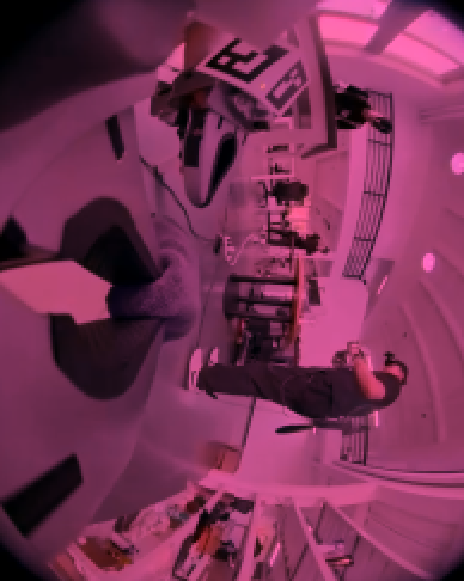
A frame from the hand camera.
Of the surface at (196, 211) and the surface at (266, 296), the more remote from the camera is the surface at (266, 296).
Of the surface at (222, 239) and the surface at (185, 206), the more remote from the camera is the surface at (222, 239).
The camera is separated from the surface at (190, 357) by 1010 mm.
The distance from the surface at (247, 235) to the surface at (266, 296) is 1072 mm.
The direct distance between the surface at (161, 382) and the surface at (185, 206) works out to 1041 mm.
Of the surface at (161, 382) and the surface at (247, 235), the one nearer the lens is the surface at (161, 382).
